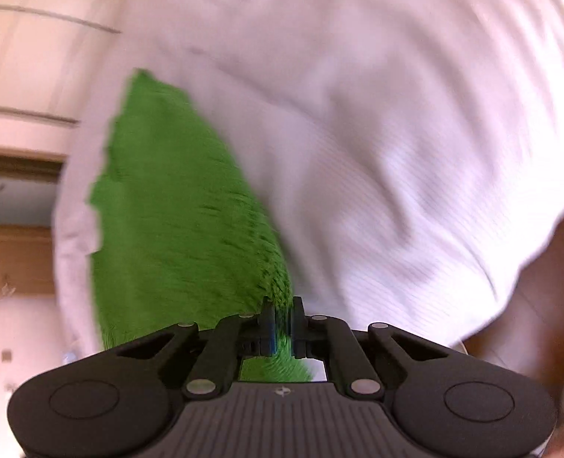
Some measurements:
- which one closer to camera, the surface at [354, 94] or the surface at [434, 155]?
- The surface at [434, 155], it seems.
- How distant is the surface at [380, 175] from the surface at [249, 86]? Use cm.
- The distance is about 16.1 cm.
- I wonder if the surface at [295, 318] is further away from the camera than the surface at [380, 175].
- nope
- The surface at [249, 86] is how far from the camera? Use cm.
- 23.4 cm or so.
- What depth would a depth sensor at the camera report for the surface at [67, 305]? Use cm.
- Roughly 68.5 cm from the viewpoint.
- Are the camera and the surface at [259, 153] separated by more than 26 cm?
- nope
